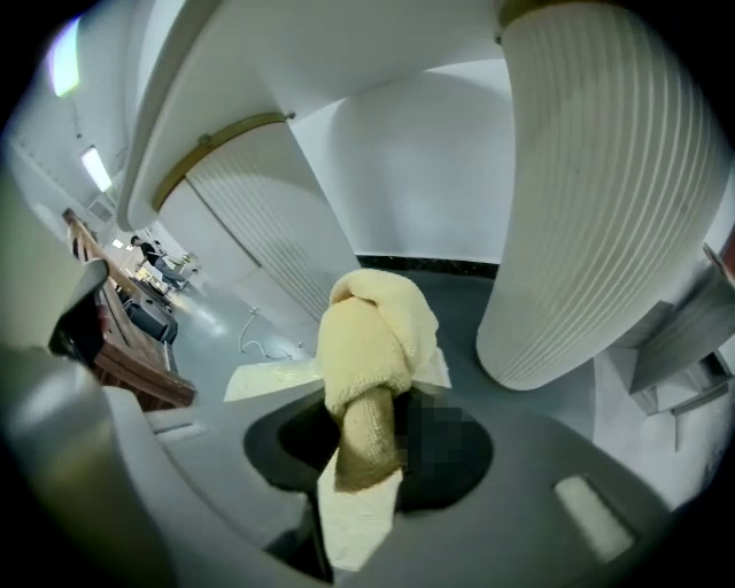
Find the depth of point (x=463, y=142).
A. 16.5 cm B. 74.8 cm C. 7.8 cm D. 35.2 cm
D
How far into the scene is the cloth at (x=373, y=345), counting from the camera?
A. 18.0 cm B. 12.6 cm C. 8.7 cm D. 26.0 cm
C
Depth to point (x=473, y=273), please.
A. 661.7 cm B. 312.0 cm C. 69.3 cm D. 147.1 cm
C
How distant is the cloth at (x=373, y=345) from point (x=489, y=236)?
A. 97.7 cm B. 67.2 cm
B
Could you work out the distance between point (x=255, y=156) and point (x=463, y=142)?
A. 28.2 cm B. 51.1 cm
B
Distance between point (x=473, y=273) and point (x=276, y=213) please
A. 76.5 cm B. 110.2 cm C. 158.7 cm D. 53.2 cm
A
